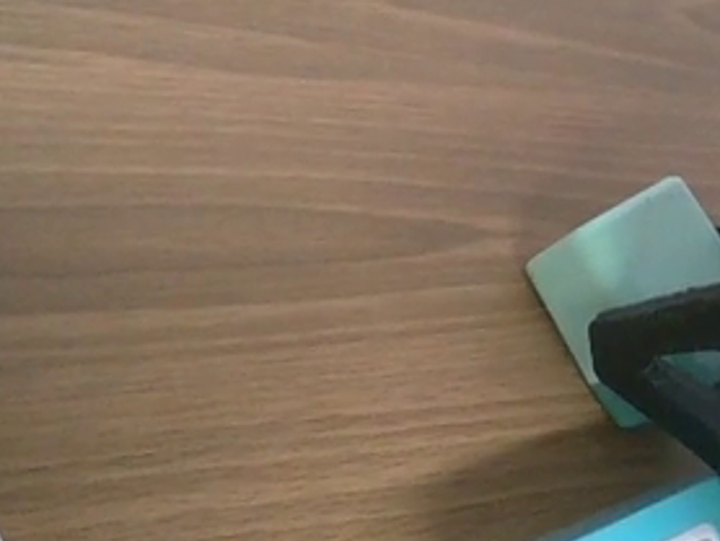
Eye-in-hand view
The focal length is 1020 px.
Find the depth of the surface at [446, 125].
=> 24.5 centimetres
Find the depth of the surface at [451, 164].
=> 24.1 centimetres
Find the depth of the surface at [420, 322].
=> 22.0 centimetres
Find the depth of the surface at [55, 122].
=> 20.1 centimetres
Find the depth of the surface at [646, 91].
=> 28.4 centimetres
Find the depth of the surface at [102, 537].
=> 17.3 centimetres
